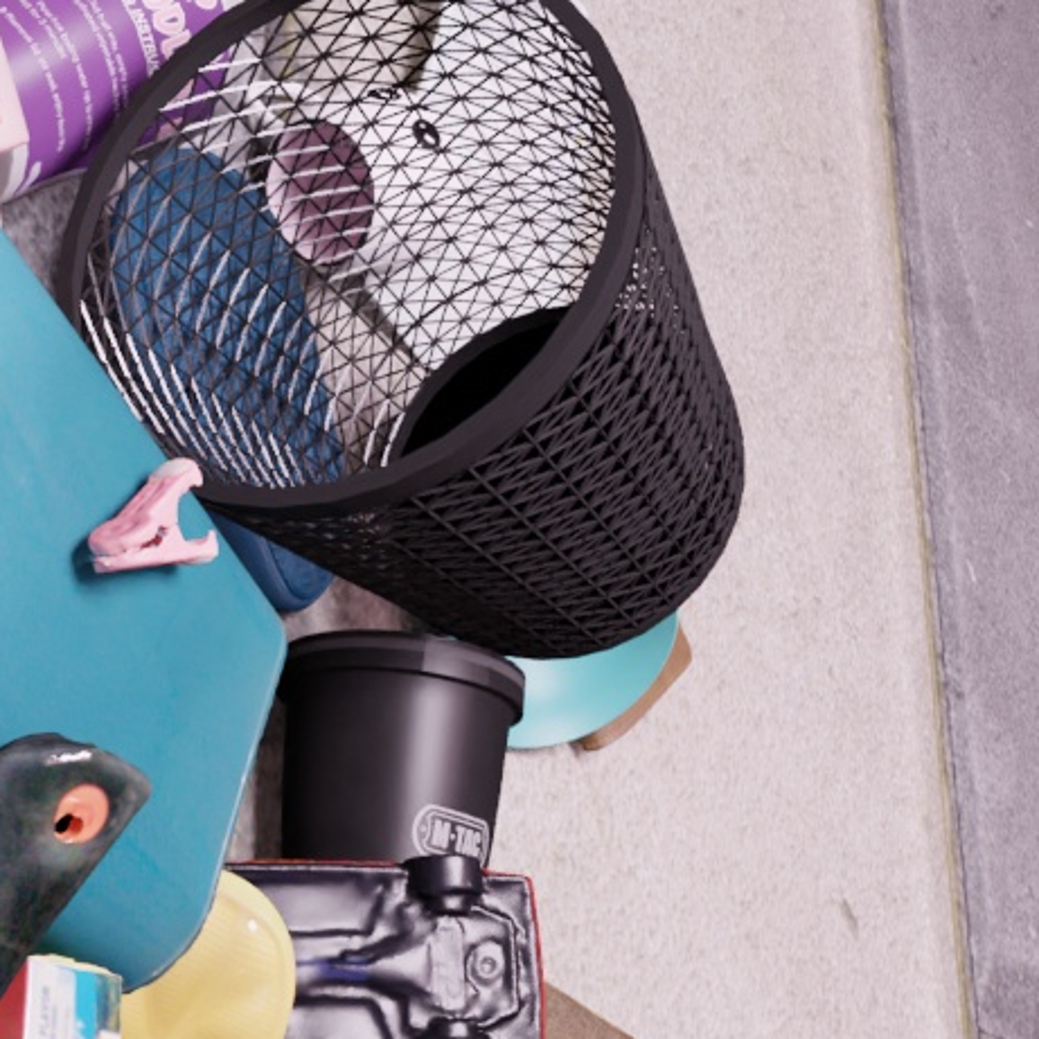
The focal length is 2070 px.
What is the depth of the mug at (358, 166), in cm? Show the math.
Edge pixels: (263, 175), (456, 175)
Physical span ≈ 9.3 cm
Span in pixels = 456 - 263 = 193 px
Distance from the camera = focal length * physical span / span in pixels = 2070 * 9.3 / 193 = 99.7 cm
